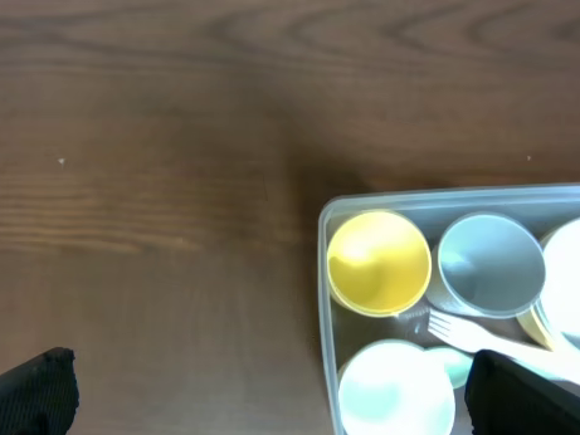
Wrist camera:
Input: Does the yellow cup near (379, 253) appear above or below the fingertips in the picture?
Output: Above.
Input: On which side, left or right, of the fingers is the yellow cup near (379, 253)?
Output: Right.
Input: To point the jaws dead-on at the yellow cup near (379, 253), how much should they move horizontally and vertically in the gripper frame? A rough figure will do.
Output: Right 4 in, then down 4 in.
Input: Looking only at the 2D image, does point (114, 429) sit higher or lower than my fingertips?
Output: Lower.
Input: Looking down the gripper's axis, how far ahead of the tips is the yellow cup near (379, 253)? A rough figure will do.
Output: 9 in.
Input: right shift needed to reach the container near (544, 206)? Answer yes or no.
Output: Yes.
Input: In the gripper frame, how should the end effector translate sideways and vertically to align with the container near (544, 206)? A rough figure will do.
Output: Right 9 in, then down 2 in.
